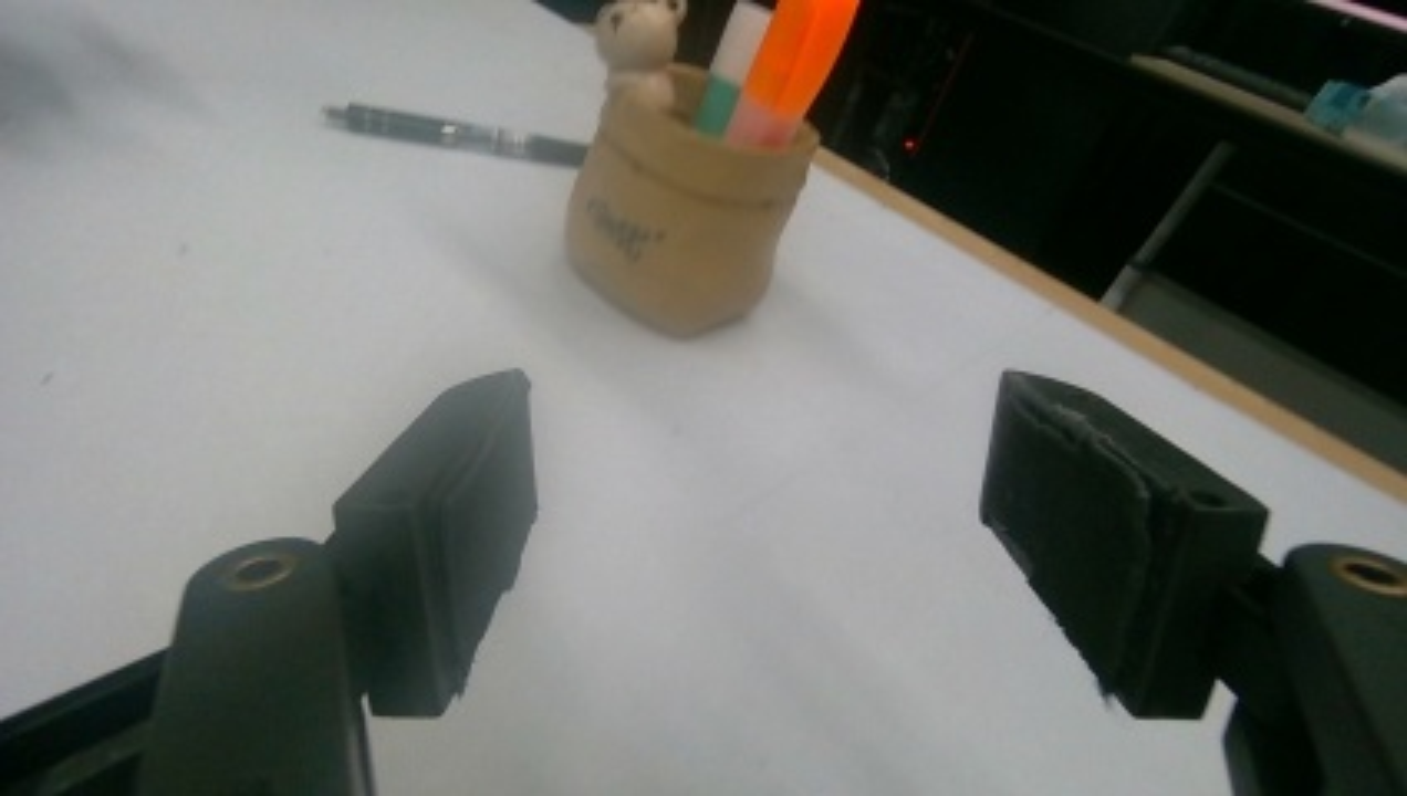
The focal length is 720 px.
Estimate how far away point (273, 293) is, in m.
0.23
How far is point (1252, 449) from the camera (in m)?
0.33
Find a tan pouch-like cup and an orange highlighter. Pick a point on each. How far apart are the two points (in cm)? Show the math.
Tan pouch-like cup: at (681, 207), depth ≈ 24.3 cm
Orange highlighter: at (778, 107), depth ≈ 22.4 cm
Difference in the image plane ≈ 4.0 cm
Depth difference = 24.3 - 22.4 = 1.9 cm
Total distance = √(difference in the image plane² + depth difference²) = √(4.0² + 1.9²) = 4.4 cm
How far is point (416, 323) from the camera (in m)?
0.24
